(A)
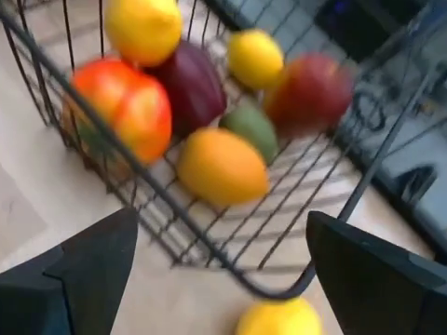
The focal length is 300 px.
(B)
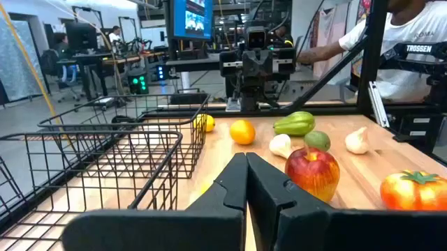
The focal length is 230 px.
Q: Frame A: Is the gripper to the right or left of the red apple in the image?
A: left
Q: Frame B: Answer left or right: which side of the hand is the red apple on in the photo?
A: right
